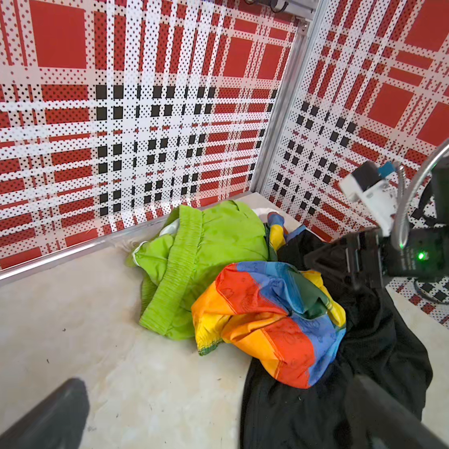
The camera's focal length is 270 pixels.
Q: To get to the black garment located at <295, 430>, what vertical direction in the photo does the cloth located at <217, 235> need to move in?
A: down
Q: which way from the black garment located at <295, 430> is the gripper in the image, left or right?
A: left
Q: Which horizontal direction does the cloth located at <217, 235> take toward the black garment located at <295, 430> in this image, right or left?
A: right
